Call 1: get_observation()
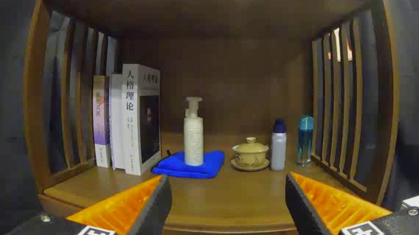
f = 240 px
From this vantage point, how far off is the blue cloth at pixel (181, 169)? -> Roughly 50.9 centimeters
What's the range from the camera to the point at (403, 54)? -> Roughly 82.0 centimeters
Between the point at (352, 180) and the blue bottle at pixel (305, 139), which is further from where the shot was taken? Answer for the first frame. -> The blue bottle at pixel (305, 139)
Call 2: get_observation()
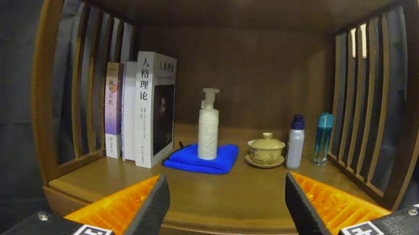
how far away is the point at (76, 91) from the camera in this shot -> Roughly 38.9 centimeters
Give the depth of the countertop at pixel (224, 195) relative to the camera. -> Roughly 39.3 centimeters
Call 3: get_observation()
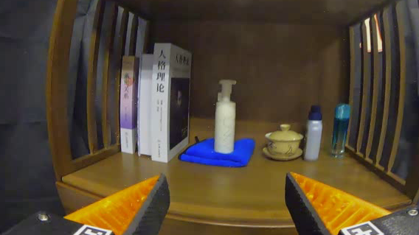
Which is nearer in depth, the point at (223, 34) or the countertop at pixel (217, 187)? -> The countertop at pixel (217, 187)
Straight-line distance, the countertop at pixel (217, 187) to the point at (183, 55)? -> Roughly 32.2 centimeters
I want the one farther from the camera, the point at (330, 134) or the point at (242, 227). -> The point at (330, 134)
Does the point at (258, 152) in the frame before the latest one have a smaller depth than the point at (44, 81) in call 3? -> Yes
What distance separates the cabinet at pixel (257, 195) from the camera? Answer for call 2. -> Roughly 39.6 centimeters
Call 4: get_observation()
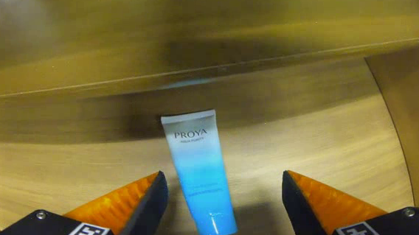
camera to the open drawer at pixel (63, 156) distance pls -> Roughly 20.5 centimeters
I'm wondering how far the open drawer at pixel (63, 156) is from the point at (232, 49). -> Roughly 20.1 centimeters
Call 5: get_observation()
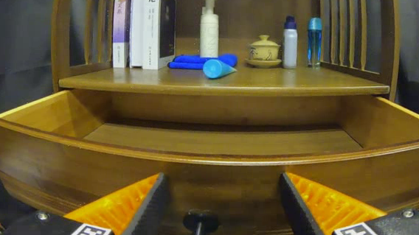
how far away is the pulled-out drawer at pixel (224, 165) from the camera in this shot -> Roughly 15.1 centimeters
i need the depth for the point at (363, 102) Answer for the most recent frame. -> Roughly 35.3 centimeters
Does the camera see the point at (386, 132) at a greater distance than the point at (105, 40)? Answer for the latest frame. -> No
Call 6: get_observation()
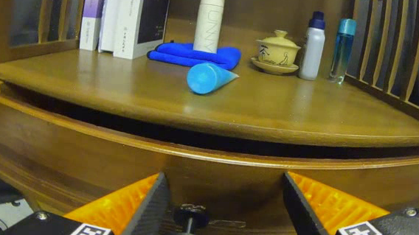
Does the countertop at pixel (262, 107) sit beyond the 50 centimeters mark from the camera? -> No
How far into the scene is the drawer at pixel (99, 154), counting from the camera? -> Roughly 14.3 centimeters
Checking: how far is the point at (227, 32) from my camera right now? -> Roughly 48.9 centimeters
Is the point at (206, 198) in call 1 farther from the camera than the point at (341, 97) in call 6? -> Yes
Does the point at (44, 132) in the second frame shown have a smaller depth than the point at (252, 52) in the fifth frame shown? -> Yes
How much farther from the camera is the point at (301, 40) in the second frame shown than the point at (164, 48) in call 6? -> 19.1 centimeters
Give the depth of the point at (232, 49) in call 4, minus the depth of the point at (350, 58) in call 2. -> -34.8 centimeters
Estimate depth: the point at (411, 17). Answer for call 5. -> Roughly 72.5 centimeters
